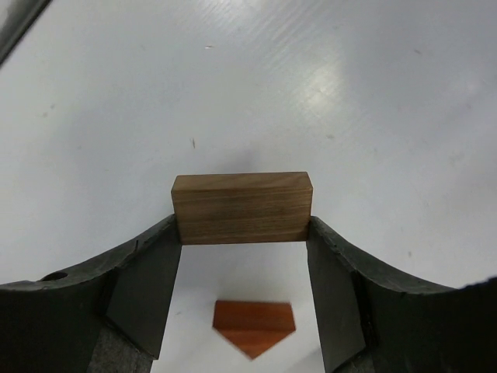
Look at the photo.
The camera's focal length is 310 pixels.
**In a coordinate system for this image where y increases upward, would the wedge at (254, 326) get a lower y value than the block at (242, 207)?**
yes

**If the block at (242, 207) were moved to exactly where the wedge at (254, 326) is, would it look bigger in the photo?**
no

